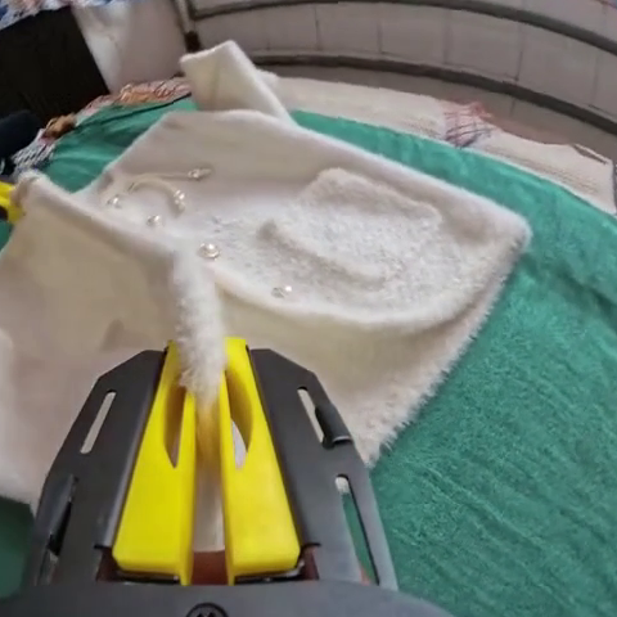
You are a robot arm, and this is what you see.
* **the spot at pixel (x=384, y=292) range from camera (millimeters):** 411
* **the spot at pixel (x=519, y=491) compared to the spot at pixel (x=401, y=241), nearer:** spot at pixel (x=519, y=491)
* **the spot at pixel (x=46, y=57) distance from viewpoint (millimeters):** 1049
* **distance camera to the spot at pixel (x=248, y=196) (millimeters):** 562
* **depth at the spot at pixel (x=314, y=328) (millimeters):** 377
